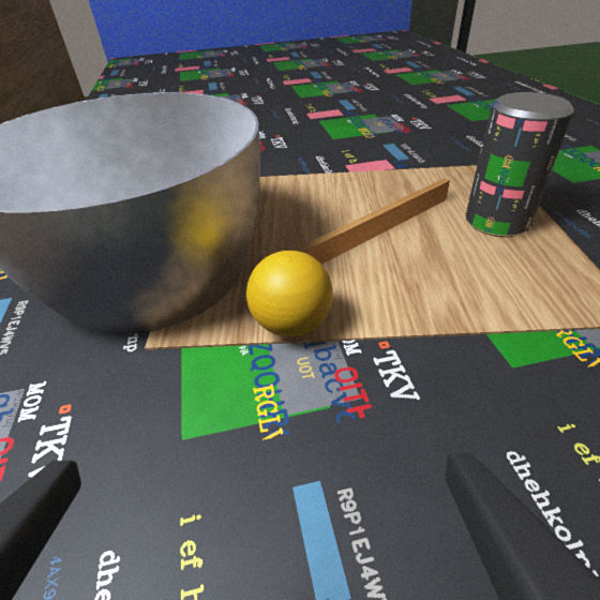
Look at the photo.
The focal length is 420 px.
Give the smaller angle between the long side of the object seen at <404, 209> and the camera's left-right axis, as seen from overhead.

Approximately 38 deg.

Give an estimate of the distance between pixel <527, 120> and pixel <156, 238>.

Approximately 12 inches.

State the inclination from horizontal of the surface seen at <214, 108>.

Approximately 88 deg.

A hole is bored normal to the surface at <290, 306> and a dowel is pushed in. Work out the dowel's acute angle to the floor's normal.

Approximately 66 deg.

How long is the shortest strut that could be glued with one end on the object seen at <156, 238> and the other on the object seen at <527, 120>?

Approximately 8 inches.

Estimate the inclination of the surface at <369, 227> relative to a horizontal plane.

Approximately 90 deg.

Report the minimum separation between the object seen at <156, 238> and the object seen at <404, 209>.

Approximately 1 inch.

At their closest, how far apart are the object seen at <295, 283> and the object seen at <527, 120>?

Approximately 8 inches.

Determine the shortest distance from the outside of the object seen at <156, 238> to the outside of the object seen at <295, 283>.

Approximately 1 inch.

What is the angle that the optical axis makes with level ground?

Approximately 41 deg.

